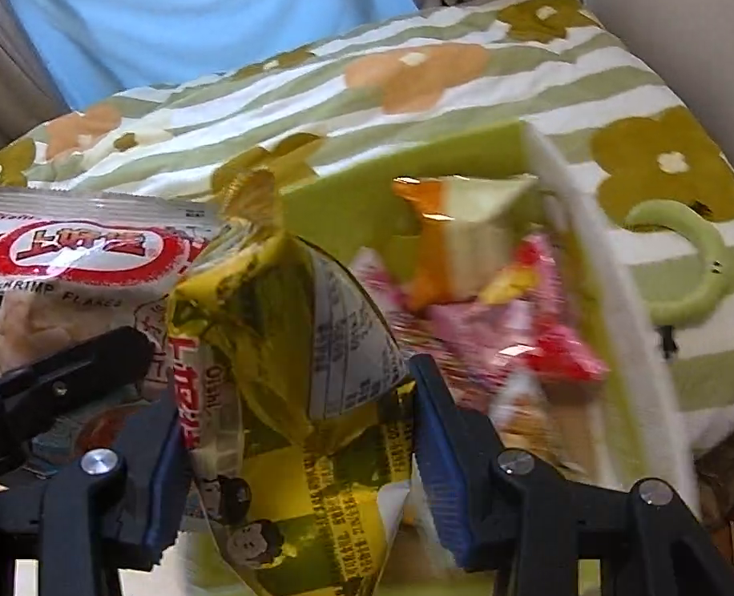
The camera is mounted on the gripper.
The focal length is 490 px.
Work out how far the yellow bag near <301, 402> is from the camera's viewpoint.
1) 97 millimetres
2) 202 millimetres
1
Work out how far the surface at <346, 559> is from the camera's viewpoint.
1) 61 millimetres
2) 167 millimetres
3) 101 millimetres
3
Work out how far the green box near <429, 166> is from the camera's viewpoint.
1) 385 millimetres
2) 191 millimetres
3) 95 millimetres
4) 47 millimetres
1
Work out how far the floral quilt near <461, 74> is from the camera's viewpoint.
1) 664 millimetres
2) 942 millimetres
2
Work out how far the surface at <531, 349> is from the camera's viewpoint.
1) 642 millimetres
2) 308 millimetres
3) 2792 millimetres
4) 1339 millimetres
2
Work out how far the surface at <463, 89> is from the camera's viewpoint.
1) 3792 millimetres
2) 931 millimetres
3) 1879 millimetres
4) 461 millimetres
2
